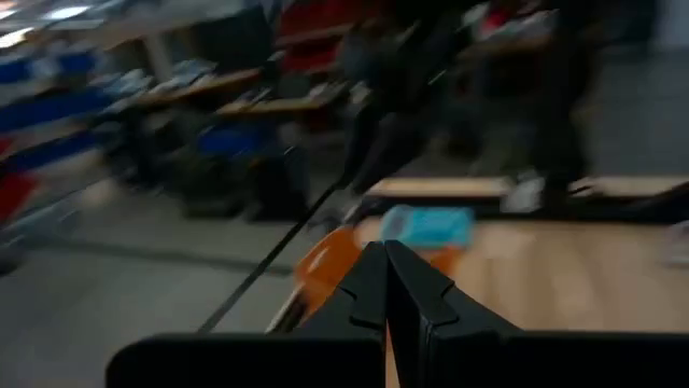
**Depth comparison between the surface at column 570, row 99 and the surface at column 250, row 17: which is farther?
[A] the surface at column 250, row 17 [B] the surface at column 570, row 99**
A

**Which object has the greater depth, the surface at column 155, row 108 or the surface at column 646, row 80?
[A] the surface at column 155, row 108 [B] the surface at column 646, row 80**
B

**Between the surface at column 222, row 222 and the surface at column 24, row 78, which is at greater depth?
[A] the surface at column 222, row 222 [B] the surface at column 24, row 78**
B

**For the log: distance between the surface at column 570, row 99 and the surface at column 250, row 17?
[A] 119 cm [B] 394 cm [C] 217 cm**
B

